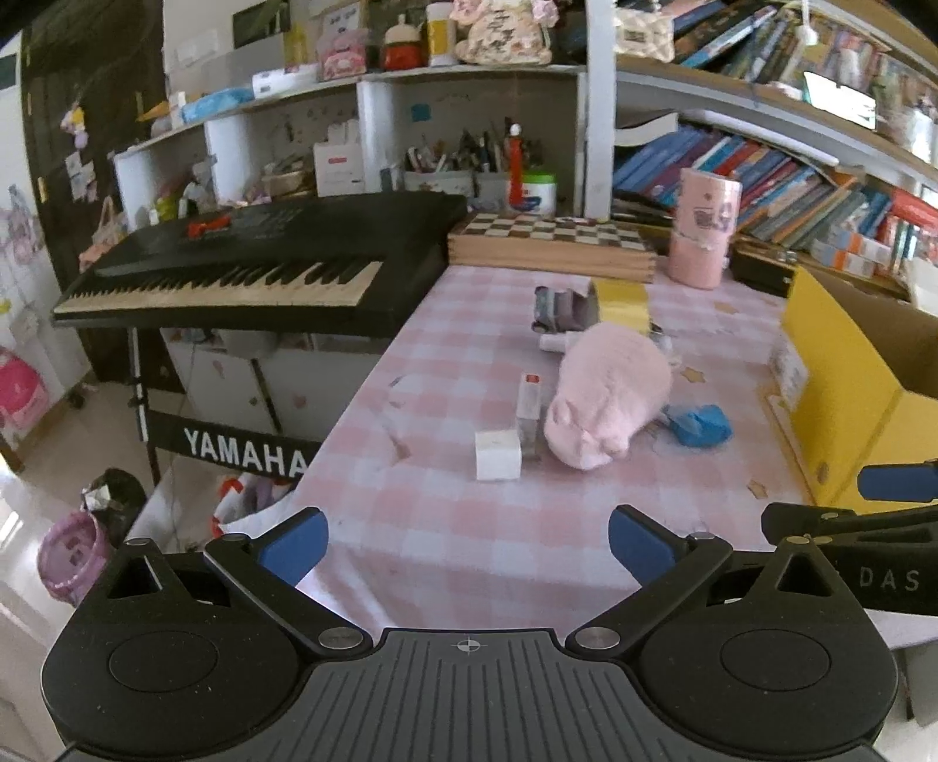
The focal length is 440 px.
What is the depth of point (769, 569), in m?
0.07
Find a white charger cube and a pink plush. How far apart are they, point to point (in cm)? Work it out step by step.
White charger cube: pixel (496, 448), depth ≈ 27.5 cm
Pink plush: pixel (614, 384), depth ≈ 26.2 cm
Gap in the image plane ≈ 8.3 cm
Depth gap = 27.5 - 26.2 = 1.3 cm
Distance = sqrt(gap in the image plane^2 + depth gap^2) = sqrt(8.3^2 + 1.3^2) = 8.4 cm
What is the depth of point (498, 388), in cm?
36.8
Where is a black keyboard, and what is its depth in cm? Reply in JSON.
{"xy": [343, 263], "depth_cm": 57.3}
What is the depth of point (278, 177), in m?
0.83
